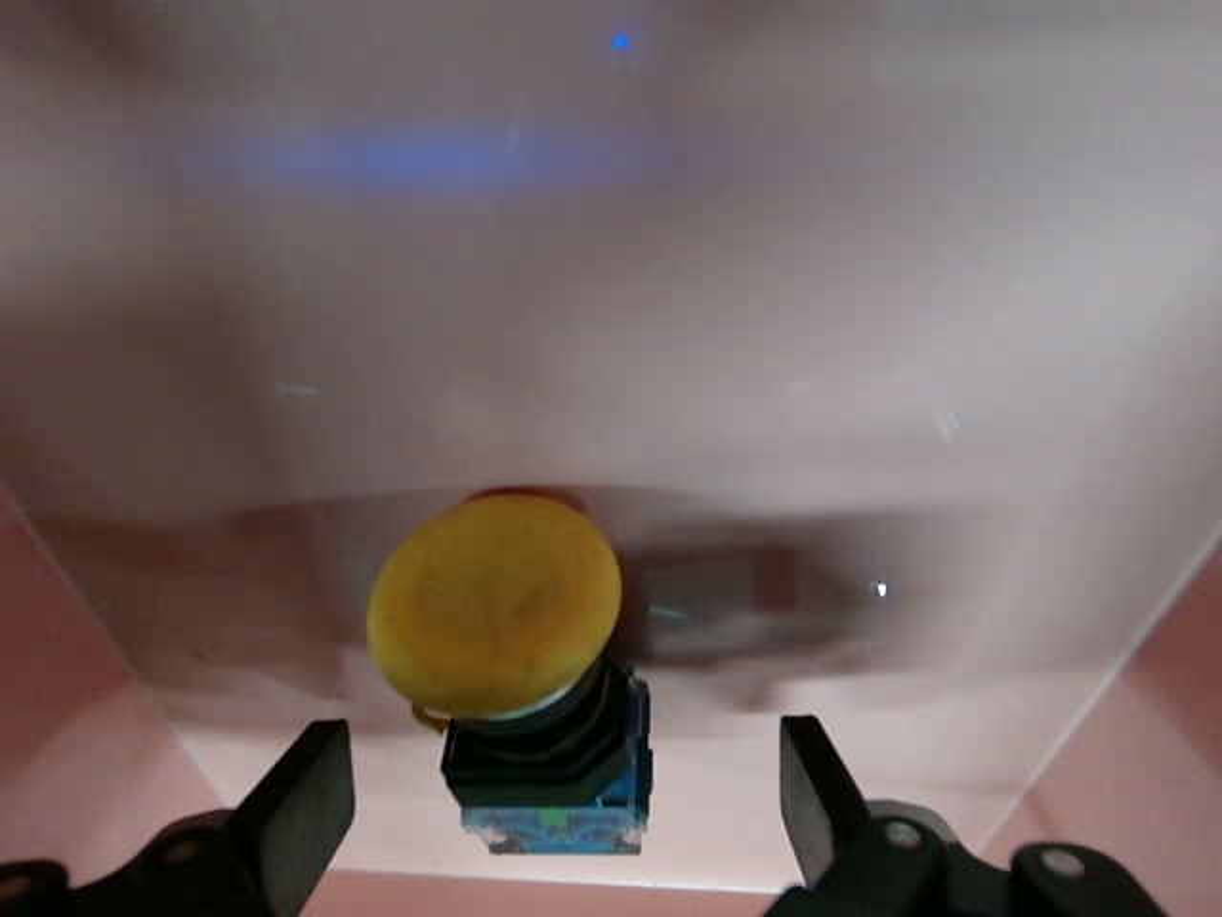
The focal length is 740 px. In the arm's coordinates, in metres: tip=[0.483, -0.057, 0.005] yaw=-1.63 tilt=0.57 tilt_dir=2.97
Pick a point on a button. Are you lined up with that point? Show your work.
Button: at (501, 616)
Going straight down, the gripper lands at: (566, 730)
Offset right in the image ≈ -0.004 m
Offset up in the image ≈ 0.064 m
Image right, in the arm's axes = (cos(yaw), sin(yaw)) = (cos(-1.63), sin(-1.63)) = (-0.059, -0.998)
Image up, in the arm's axes = (-sin(yaw), cos(yaw)) = (0.998, -0.059)
Move = offset right · image right + offset up · image up = -0.004 · (-0.059, -0.998) + 0.064 · (0.998, -0.059) = (0.064, 0.000) m
New position = tip + move = (0.483, -0.057) + (0.064, 0.000) = (0.547, -0.057) m
Distance to move = √(0.064² + 0.000²) = 0.064 m
Lined up (within 0.02 m)? 0.064 ≥ 0.02, so no
